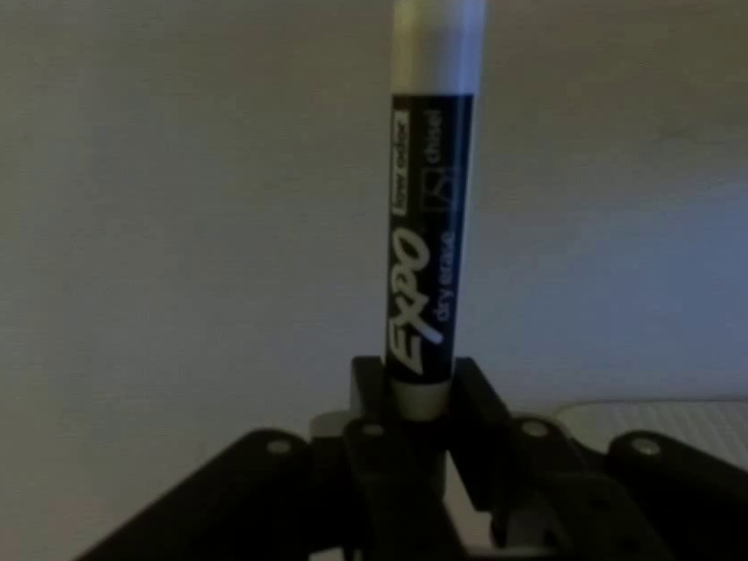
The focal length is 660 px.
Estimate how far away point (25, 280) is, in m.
0.273
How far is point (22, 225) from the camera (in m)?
0.257
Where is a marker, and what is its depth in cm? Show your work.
Location: (439, 20)
Opposite edges: (389, 205), (465, 208)
Span in the image = sqrt((465 - 389)^2 + (208 - 205)^2) = 76 px
Physical span: about 1.5 cm
Depth = focal length * physical span / span in the image = 660 * 1.5 / 76 = 13.0 cm
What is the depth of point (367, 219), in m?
0.241
